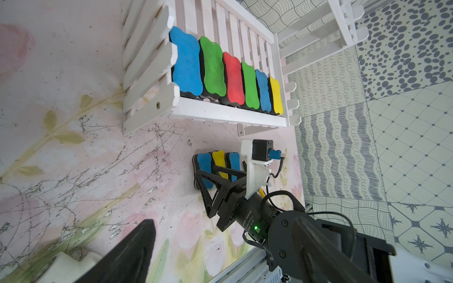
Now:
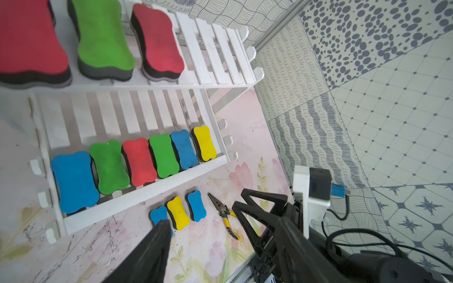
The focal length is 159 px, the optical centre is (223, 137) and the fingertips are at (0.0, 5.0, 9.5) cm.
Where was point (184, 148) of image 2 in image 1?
[263, 90]
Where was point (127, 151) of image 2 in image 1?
[226, 62]
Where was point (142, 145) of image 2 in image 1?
[237, 65]
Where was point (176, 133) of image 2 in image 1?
[259, 72]
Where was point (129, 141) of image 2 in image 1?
[227, 54]
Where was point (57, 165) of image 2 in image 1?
[175, 35]
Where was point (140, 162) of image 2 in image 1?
[234, 79]
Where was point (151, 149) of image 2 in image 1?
[242, 73]
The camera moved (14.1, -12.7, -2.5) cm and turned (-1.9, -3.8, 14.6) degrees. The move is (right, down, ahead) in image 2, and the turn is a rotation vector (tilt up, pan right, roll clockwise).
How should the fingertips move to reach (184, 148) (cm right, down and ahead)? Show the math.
In image 1: (263, 90)
Lens distortion: small
Corrected for the turn = (263, 90) rotated by (1.9, 3.8, -14.6) degrees = (261, 73)
Parallax in x = 261 - 184 = 77 px
Pixels from centre = 261 - 223 = 38 px
Depth = (focal length * move right - pixels from centre * move ahead) / parallax = (159 * 14.1 - 38 * (-2.5)) / 77 = (2241.9 - (-95)) / 77 = 2336.9 / 77 = 30.3 cm
Right of the camera ~ -7.5 cm
Down from the camera ~ 1.9 cm
From the fingertips = (right, down, depth) - fingertips = (-7.5, 1.9, 30.3) - (0.0, 5.0, 9.5) = (-7.5, -3.1, 20.8) cm
Would the fingertips close on that exact spot? no
